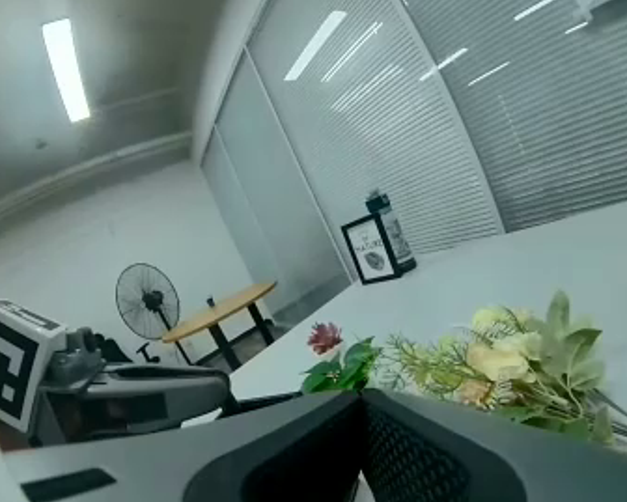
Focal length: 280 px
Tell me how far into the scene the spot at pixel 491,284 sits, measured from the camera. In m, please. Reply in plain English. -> The camera sees the spot at pixel 491,284 at a depth of 0.45 meters.
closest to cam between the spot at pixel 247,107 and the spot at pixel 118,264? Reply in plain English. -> Of the spot at pixel 247,107 and the spot at pixel 118,264, the lower depth value goes to the spot at pixel 247,107.
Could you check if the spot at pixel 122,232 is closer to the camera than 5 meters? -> Yep.
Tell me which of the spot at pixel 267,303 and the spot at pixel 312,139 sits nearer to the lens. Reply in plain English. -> Between the spot at pixel 312,139 and the spot at pixel 267,303, the nearer to the camera turns out to be the spot at pixel 312,139.
